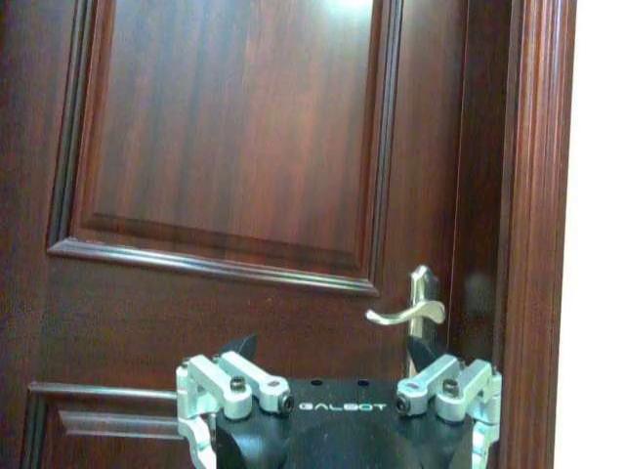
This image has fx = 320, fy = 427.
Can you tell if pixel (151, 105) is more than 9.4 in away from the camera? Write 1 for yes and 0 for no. 1
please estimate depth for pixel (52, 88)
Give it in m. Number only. 0.389
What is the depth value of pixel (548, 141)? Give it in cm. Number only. 38.4
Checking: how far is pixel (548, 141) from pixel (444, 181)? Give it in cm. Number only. 13.1
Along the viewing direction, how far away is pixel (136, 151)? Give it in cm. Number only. 40.5
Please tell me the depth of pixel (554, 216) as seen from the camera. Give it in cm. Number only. 37.6
